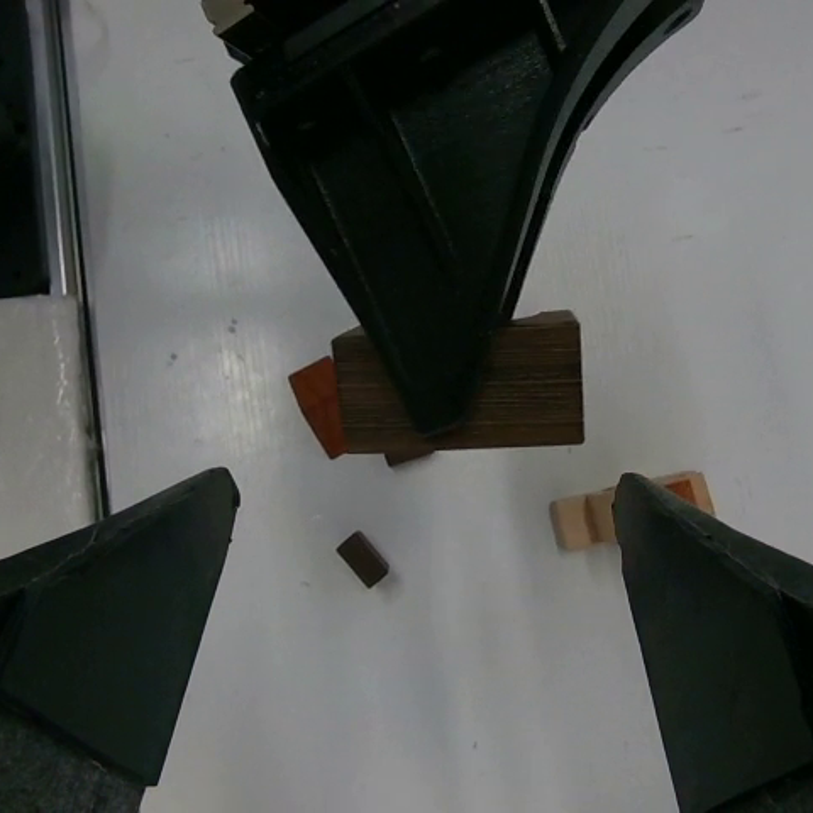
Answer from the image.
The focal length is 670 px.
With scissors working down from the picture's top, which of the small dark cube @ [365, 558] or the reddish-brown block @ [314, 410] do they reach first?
The reddish-brown block.

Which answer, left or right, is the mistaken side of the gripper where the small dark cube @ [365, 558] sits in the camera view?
Right.

